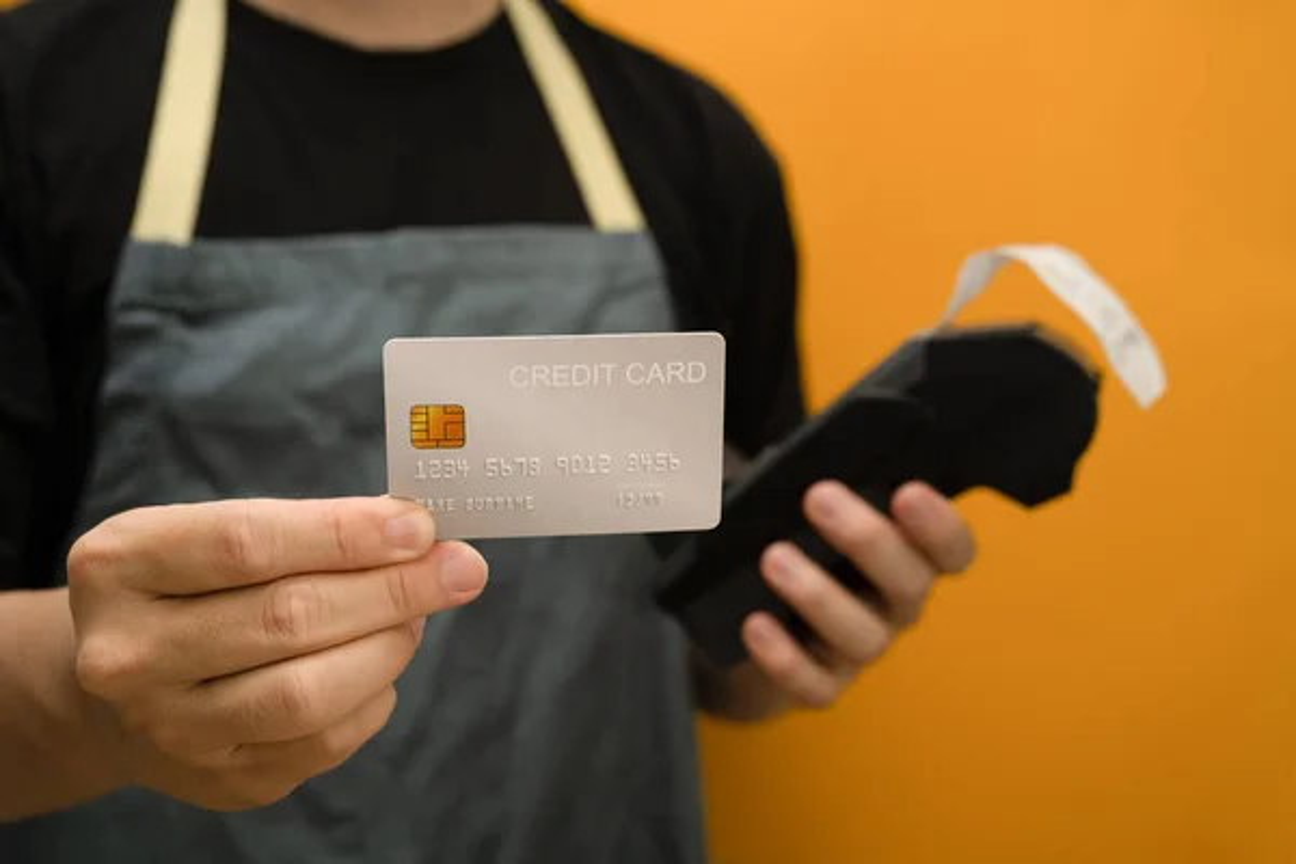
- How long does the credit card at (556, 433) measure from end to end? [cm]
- 8.5 cm
